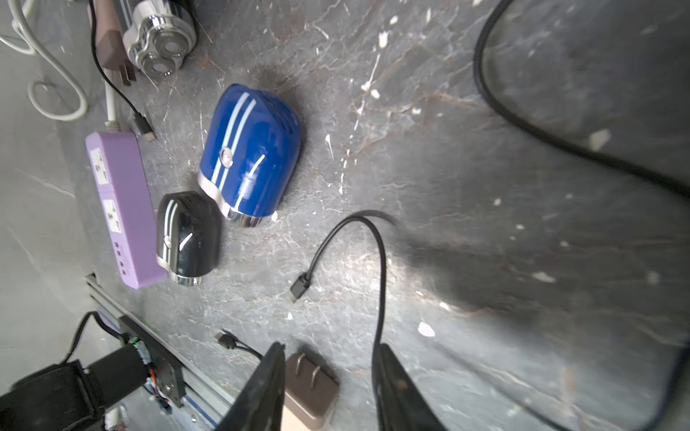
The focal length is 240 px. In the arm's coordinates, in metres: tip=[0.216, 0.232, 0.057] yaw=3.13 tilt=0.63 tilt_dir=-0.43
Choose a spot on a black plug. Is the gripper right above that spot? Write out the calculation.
Black plug: pixel (300, 284)
Spot straight below the gripper: (382, 297)
Offset right in the picture ≈ -0.057 m
Offset up in the picture ≈ -0.009 m, ignoring height (the point only appears above the landing spot because of the viewpoint)
Picture right, in the arm's axes = (cos(yaw), sin(yaw)) = (cos(3.13), sin(3.13)) = (-1.000, 0.012)
Picture up, in the arm's axes = (-sin(yaw), cos(yaw)) = (-0.012, -1.000)
Move = offset right * picture right + offset up * picture up = -0.057 * (-1.000, 0.012) + (-0.009) * (-0.012, -1.000) = (0.057, 0.008) m
Goal = tip + move = (0.216, 0.232) + (0.057, 0.008) = (0.273, 0.240) m
Distance to move = sqrt(0.057^2 + 0.008^2) = 0.058 m
Lined up (within 0.02 m)? 0.058 >= 0.02, so no
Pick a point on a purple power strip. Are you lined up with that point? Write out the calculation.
Purple power strip: pixel (113, 148)
Spot straight below the gripper: (382, 297)
Offset right in the picture ≈ -0.282 m
Offset up in the picture ≈ 0.078 m
Picture right, in the arm's axes = (cos(yaw), sin(yaw)) = (cos(3.13), sin(3.13)) = (-1.000, 0.012)
Picture up, in the arm's axes = (-sin(yaw), cos(yaw)) = (-0.012, -1.000)
Move = offset right * picture right + offset up * picture up = -0.282 * (-1.000, 0.012) + 0.078 * (-0.012, -1.000) = (0.281, -0.081) m
Goal = tip + move = (0.216, 0.232) + (0.281, -0.081) = (0.497, 0.151) m
Distance to move = sqrt(0.281^2 + (-0.081)^2) = 0.292 m
Lined up (within 0.02 m)? 0.292 >= 0.02, so no
